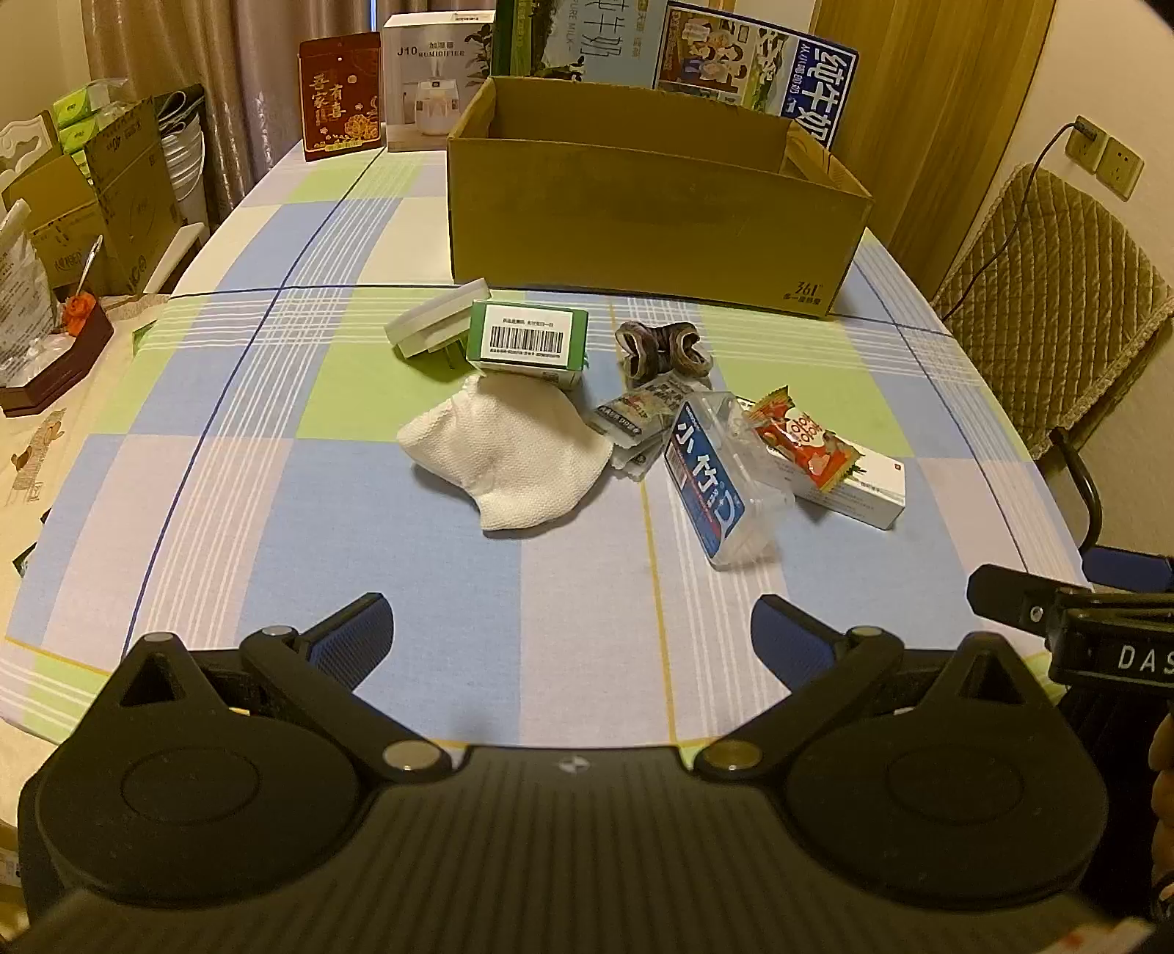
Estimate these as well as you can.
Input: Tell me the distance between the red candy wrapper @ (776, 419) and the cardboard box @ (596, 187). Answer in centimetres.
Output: 21.2 cm
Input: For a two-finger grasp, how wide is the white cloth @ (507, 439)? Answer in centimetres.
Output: 8.7 cm
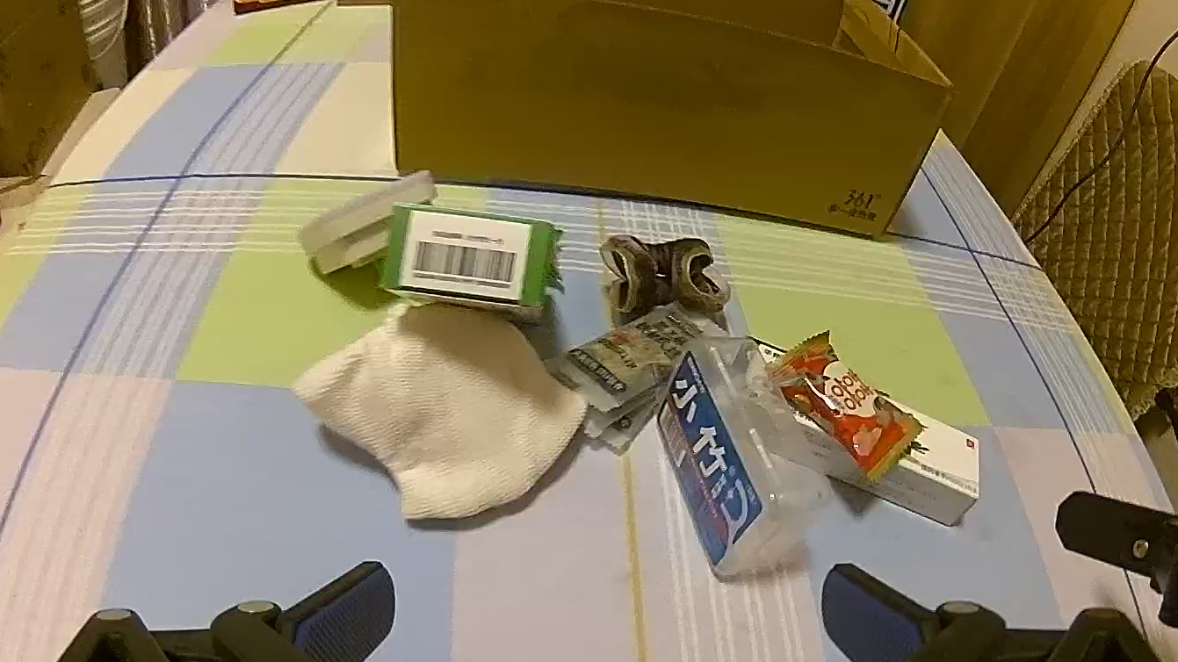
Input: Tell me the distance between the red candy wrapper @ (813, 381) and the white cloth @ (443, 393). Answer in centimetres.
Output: 15.7 cm
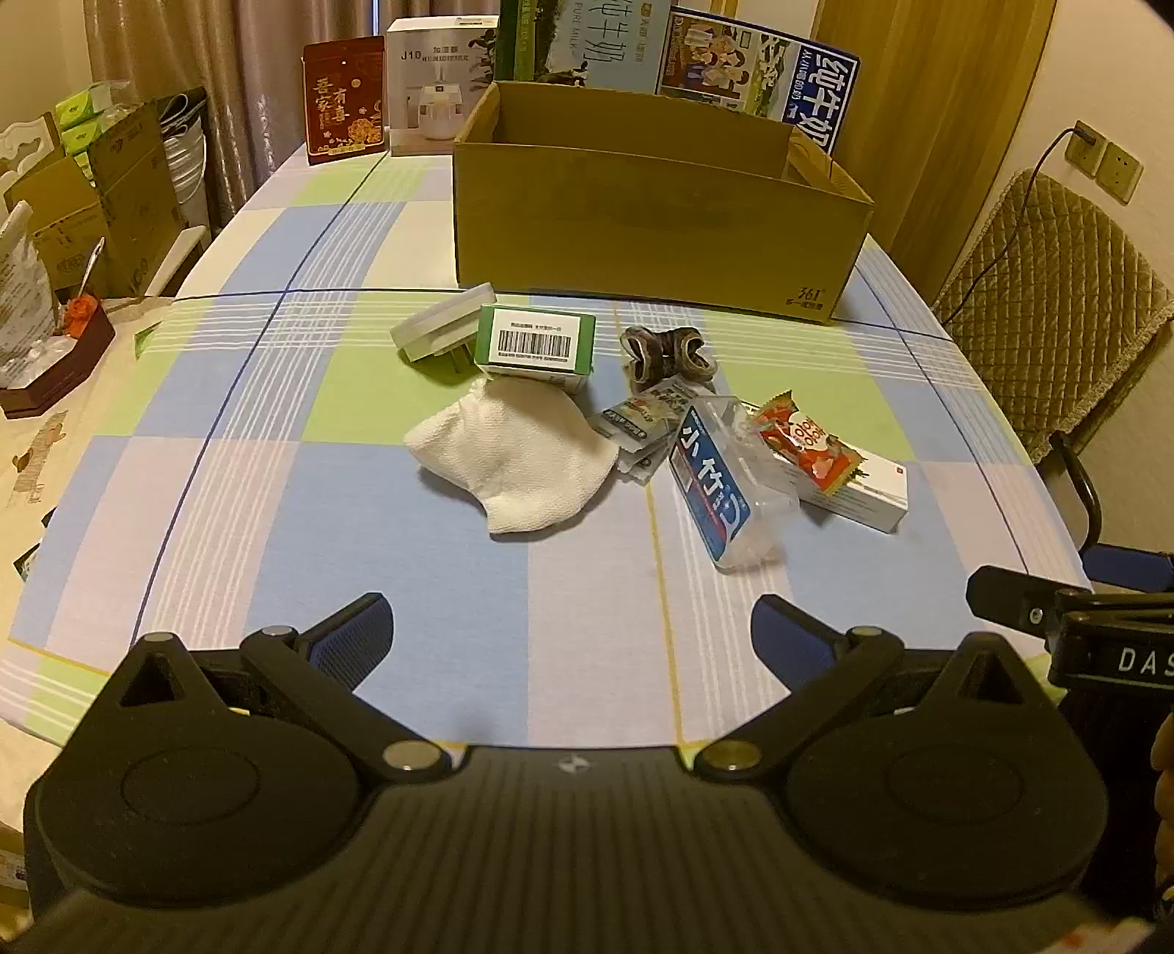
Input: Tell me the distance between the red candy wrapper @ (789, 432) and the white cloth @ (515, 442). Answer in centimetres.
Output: 16.1 cm
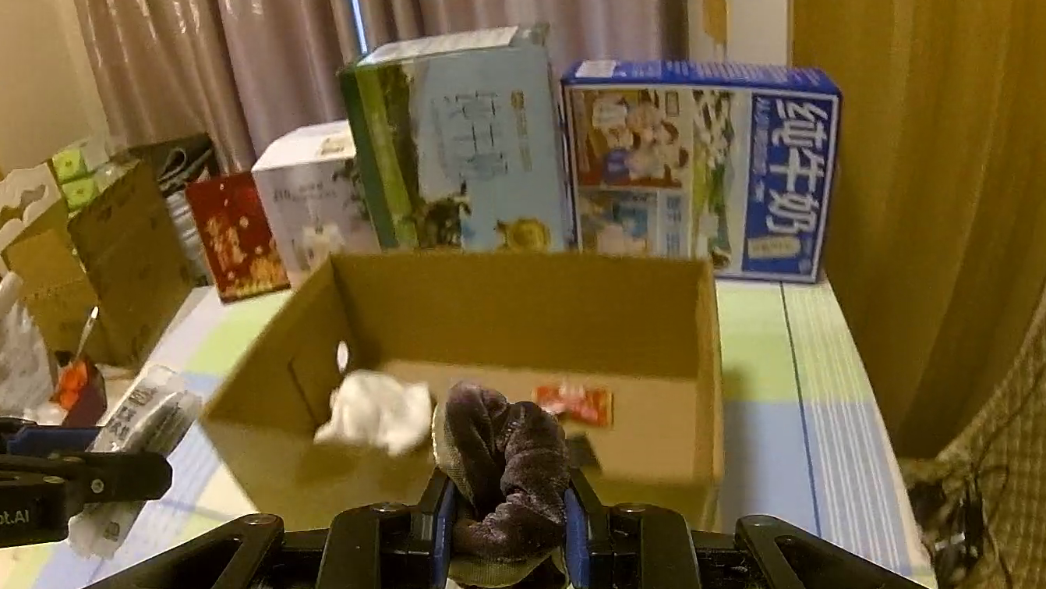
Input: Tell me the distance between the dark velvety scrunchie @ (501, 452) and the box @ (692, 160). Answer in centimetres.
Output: 50.2 cm
